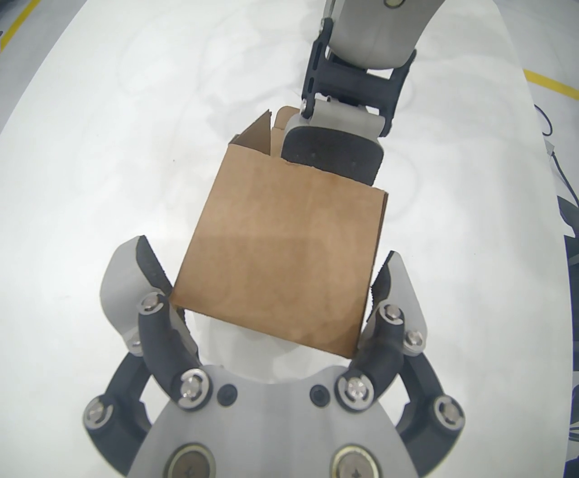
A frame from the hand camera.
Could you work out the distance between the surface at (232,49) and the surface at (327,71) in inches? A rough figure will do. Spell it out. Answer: Seven inches.
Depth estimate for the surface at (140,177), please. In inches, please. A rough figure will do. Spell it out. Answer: Seven inches.
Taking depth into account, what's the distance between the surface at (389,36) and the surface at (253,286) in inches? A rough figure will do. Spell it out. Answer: Five inches.
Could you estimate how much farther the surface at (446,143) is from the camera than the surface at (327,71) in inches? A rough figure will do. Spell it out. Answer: Four inches.
